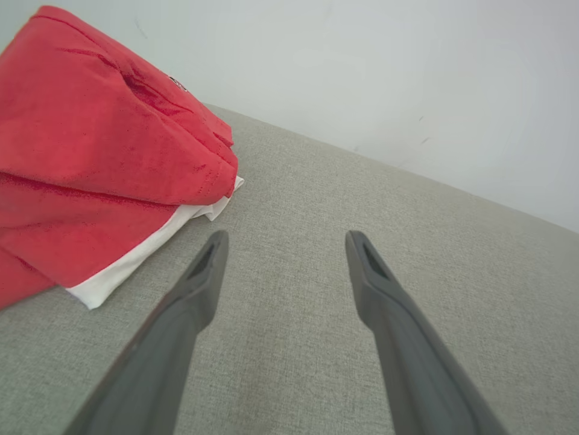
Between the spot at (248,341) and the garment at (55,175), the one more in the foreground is the garment at (55,175).
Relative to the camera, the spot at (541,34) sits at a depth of 43 cm.
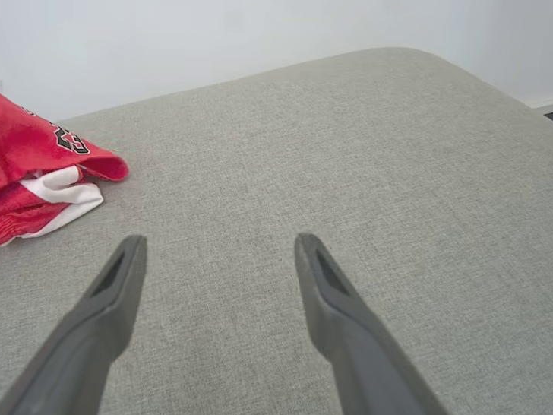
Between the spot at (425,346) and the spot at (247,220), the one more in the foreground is the spot at (425,346).
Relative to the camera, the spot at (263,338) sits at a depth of 19 cm.
